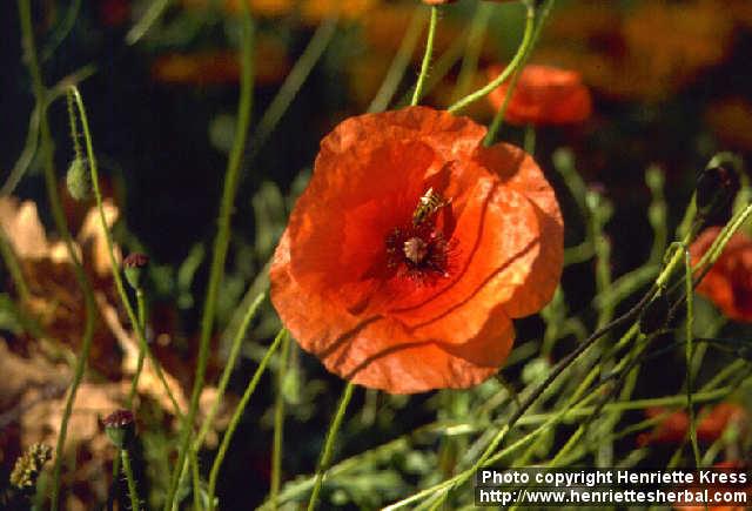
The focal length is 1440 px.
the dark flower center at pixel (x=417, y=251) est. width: 2 cm
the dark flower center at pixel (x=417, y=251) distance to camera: 41 cm
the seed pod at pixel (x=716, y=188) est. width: 1 cm
